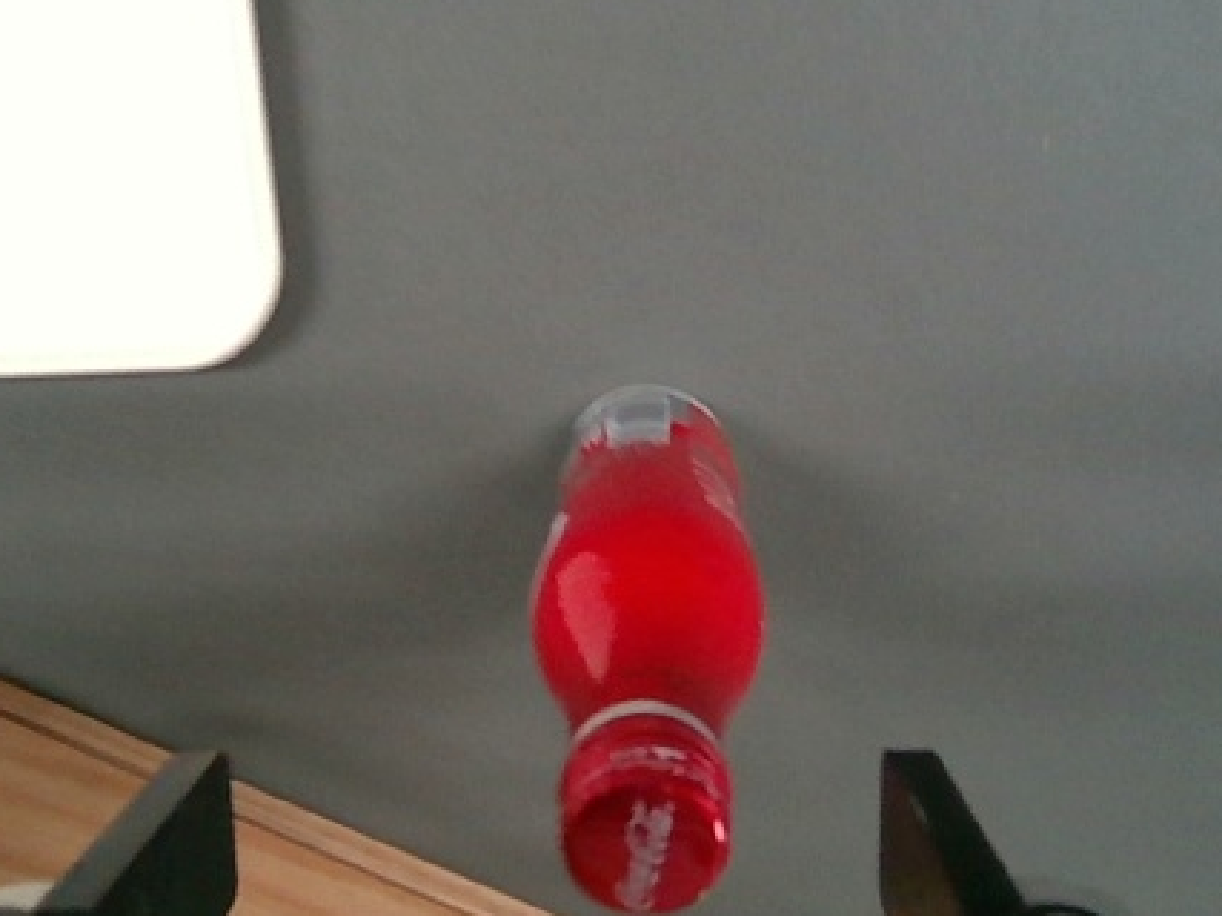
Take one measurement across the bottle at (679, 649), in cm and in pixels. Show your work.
True span ≈ 4.5 cm
Edge pixels: (536, 649), (759, 649)
Span in pixels = 759 - 536 = 223 px
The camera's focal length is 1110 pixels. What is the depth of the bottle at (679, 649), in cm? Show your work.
Depth = focal length × true span / span in pixels = 1110 × 4.5 / 223 = 22.4 cm
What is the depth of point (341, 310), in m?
0.33
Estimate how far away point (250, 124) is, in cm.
31.6
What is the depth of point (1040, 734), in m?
0.36
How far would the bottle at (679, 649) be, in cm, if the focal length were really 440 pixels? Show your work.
Depth = focal length × true span / span in pixels = 440 × 4.5 / 223 = 8.9 cm
